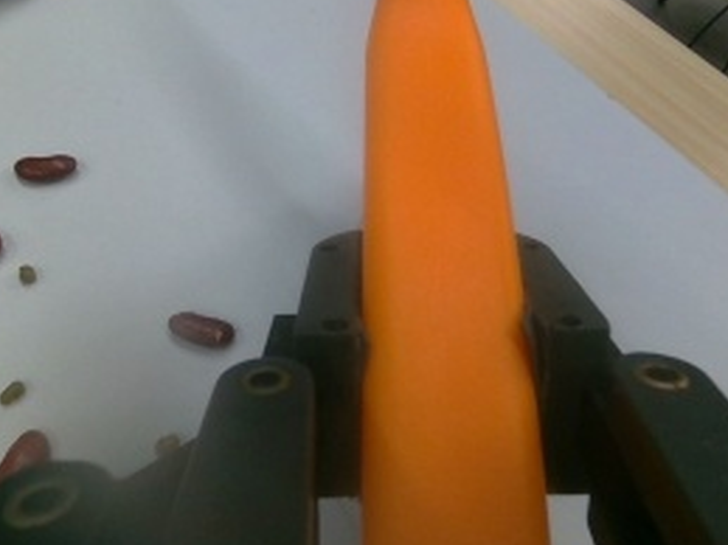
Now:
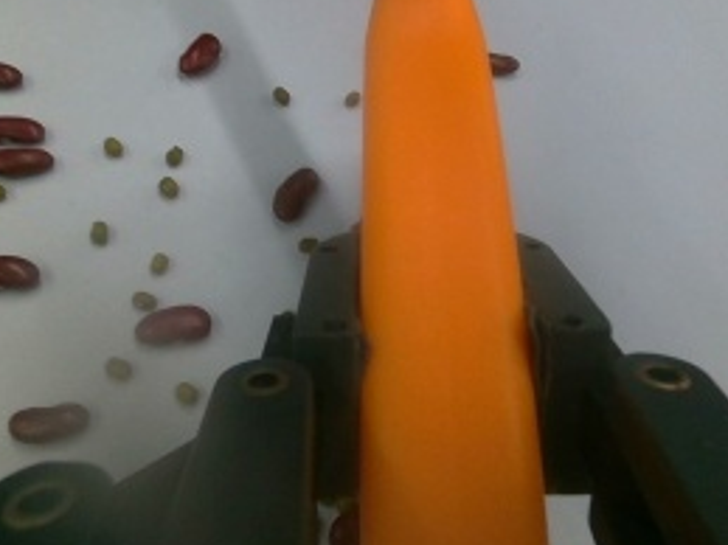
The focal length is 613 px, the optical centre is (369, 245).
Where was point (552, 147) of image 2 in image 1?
[118, 264]
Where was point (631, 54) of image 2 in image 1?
[236, 114]
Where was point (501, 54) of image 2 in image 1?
[53, 157]
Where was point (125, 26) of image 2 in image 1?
out of view
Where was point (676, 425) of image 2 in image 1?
on the gripper
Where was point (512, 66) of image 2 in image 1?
[67, 168]
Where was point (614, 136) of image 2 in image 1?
[204, 226]
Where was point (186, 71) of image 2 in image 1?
out of view
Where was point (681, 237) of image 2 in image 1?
hidden
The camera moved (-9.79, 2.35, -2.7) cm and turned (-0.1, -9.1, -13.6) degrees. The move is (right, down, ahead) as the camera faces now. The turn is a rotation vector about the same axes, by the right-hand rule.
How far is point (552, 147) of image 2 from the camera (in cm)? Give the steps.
Match in image 1: (118, 264)
Lens distortion: small
With the camera's turn undone = (118, 264) rotated by (0.1, 9.1, 13.6) degrees = (227, 217)
Shift in x = 227 - 552 = -325 px
Pixels from centre = 227 - 369 = -142 px
Depth = (focal length * move right - pixels from centre * move ahead) / shift = (613 * (-9.79) - (-142) * (-2.7)) / (-325) = (-6001.27 - 383.4) / (-325) = -6384.67 / (-325) = 19.6 cm
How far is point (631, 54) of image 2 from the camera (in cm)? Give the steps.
Match in image 1: (236, 114)
Lens distortion: small
With the camera's turn undone = (236, 114) rotated by (0.1, 9.1, 13.6) degrees = (368, 99)
Shift in x = 368 - 631 = -263 px
Pixels from centre = 368 - 369 = -1 px
Depth = (focal length * move right - pixels from centre * move ahead) / shift = (613 * (-9.79) - (-1) * (-2.7)) / (-263) = (-6001.27 - 2.7) / (-263) = -6003.97 / (-263) = 22.8 cm
